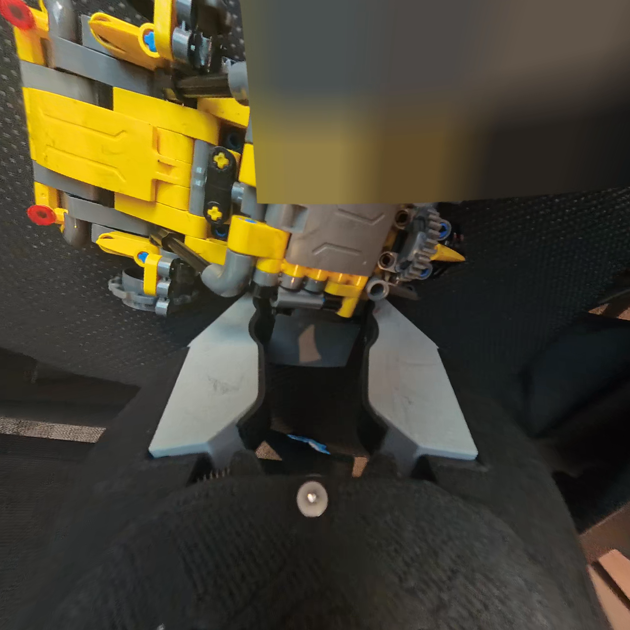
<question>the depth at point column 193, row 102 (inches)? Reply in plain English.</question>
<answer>Roughly 3.3 inches.</answer>
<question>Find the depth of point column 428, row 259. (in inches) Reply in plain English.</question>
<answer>About 3.9 inches.</answer>
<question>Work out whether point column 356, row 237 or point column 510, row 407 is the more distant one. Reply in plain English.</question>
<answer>Point column 510, row 407 is further away.</answer>
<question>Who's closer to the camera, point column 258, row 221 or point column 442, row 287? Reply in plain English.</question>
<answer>Closer: point column 258, row 221</answer>
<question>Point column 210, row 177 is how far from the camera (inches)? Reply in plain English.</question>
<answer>Roughly 3.2 inches.</answer>
